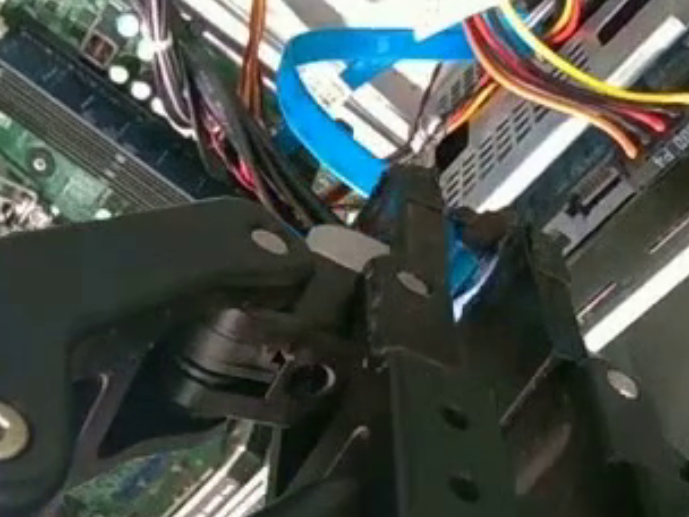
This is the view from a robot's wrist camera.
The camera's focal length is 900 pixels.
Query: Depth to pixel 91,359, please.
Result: about 0.085 meters
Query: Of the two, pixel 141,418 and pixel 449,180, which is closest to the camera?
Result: pixel 141,418
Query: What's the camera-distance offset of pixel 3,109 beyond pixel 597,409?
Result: about 0.225 meters
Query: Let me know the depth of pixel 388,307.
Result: about 0.111 meters
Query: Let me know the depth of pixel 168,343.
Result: about 0.103 meters
